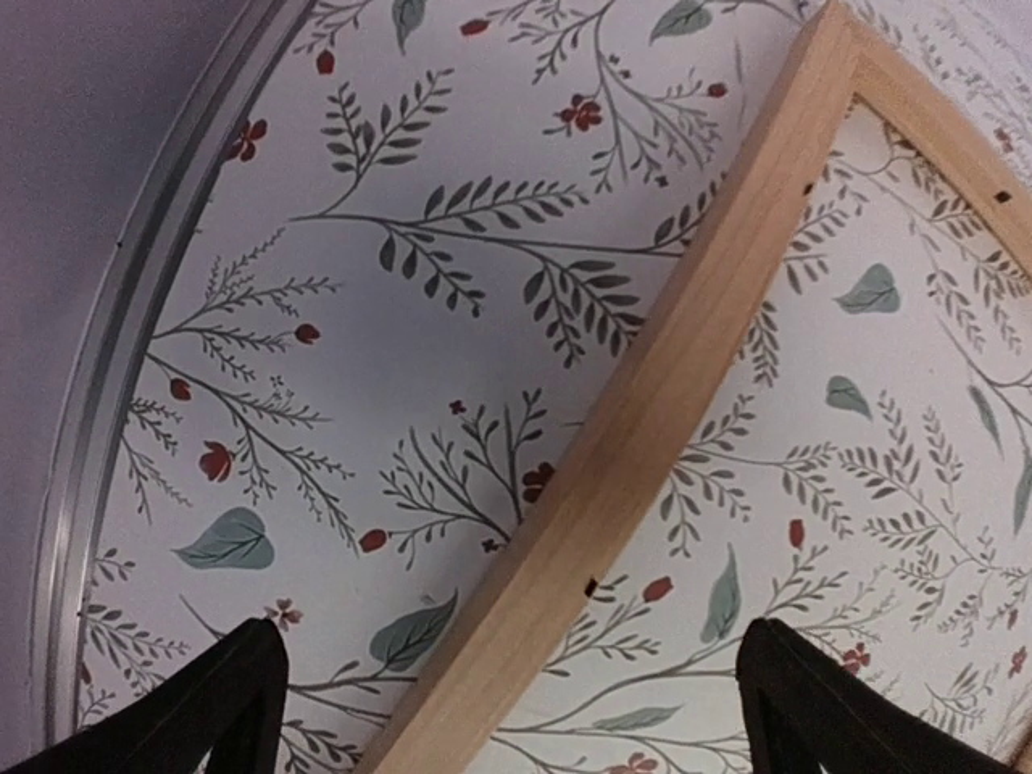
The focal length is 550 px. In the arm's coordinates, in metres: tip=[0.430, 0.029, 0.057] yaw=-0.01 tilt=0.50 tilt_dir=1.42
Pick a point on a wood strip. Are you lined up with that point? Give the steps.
Wood strip: at (657, 395)
Spot straight below the gripper: (503, 598)
Error right in the image ≈ 0.039 m
Error up in the image ≈ 0.049 m
Image right, in the arm's axes = (cos(yaw), sin(yaw)) = (cos(-0.01), sin(-0.01)) = (1.000, -0.010)
Image up, in the arm's axes = (-sin(yaw), cos(yaw)) = (0.010, 1.000)
Move = error right · image right + error up · image up = 0.039 · (1.000, -0.010) + 0.049 · (0.010, 1.000) = (0.039, 0.049) m
New position = tip + move = (0.430, 0.029) + (0.039, 0.049) = (0.469, 0.078) m
Distance to move = √(0.039² + 0.049²) = 0.063 m
Lined up (within 0.02 m)? 0.063 ≥ 0.02, so no
